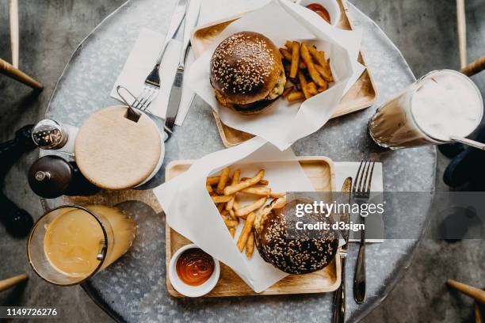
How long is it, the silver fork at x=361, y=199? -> roughly 0.197 meters
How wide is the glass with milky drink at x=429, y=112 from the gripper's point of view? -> roughly 0.086 meters
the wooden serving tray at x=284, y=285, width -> roughly 0.236 meters
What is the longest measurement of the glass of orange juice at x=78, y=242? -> roughly 0.143 meters
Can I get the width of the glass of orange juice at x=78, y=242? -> roughly 0.096 meters
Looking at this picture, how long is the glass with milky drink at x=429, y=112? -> roughly 0.150 meters
